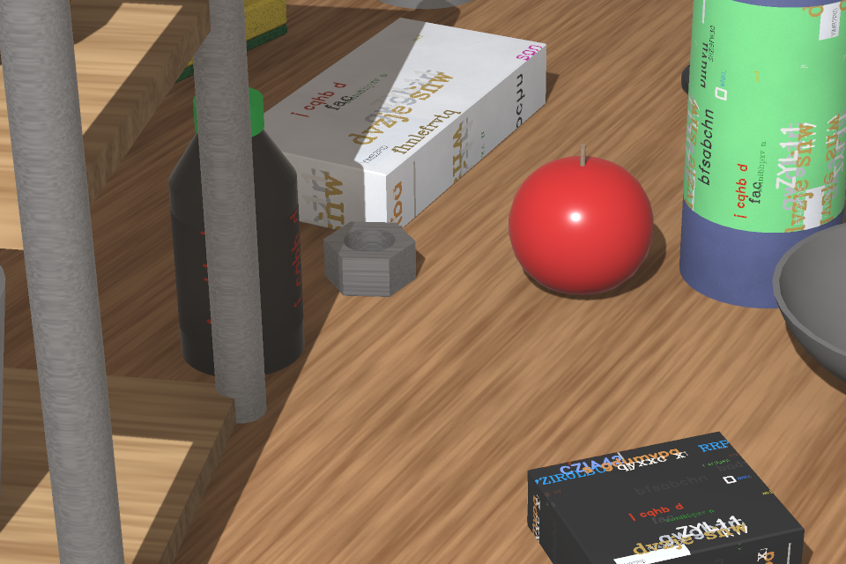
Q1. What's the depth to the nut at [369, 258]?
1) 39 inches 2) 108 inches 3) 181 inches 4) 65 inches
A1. 1

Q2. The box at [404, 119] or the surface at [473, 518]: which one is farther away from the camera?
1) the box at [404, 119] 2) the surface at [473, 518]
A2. 1

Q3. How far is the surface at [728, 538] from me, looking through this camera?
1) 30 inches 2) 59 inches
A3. 1

